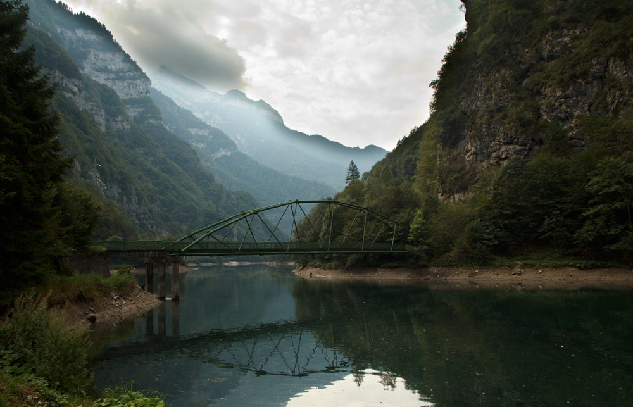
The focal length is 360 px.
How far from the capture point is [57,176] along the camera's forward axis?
18609 mm

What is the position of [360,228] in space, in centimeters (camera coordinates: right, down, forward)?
(899, 517, 7394)

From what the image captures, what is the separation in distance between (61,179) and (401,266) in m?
58.3

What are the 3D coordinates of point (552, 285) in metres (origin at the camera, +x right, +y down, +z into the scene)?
(27.72, 9.57, 42.44)

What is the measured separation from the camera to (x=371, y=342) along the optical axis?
20875 millimetres

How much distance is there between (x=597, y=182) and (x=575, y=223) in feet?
20.8

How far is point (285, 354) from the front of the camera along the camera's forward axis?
1953cm

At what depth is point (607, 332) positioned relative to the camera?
19.7 meters

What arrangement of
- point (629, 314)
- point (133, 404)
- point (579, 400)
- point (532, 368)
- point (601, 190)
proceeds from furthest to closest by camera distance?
1. point (601, 190)
2. point (629, 314)
3. point (532, 368)
4. point (579, 400)
5. point (133, 404)

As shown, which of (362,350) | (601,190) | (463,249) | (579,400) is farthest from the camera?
(463,249)

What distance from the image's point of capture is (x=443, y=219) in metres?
64.9

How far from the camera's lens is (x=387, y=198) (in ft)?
252

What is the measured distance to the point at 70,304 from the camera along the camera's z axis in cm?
2458

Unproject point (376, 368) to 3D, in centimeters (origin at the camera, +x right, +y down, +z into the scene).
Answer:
(265, 730, 1605)

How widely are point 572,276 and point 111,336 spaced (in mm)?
50357

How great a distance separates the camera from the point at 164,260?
142 ft

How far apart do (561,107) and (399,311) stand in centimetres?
5166

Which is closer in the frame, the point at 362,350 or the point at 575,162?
the point at 362,350

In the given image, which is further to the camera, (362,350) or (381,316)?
(381,316)

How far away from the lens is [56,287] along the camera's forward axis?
22688 mm

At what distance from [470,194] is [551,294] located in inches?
1523

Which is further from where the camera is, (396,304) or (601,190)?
(601,190)

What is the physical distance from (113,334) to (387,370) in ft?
59.6
